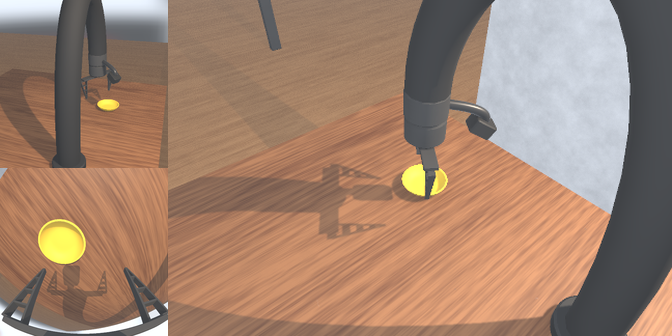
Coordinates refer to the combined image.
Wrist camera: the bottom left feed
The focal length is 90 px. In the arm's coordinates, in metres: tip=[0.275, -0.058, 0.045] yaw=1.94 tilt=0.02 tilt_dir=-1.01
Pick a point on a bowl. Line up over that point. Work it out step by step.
Bowl: pixel (61, 241)
Where the gripper would land: (85, 245)
Error right in the image: about -0.041 m
Error up in the image: about 0.010 m
Image right, in the arm's axes = (cos(yaw), sin(yaw)) = (cos(1.94), sin(1.94)) = (-0.361, 0.933)
Image up, in the arm's axes = (-sin(yaw), cos(yaw)) = (-0.933, -0.361)
Move = error right * image right + error up * image up = -0.041 * (-0.361, 0.933) + 0.010 * (-0.933, -0.361) = (0.005, -0.042) m
Goal = tip + move = (0.275, -0.058) + (0.005, -0.042) = (0.280, -0.100) m
Length of the move = sqrt(0.005^2 + (-0.042)^2) = 0.042 m
Already lined up (within 0.02 m)? 0.042 >= 0.02, so no
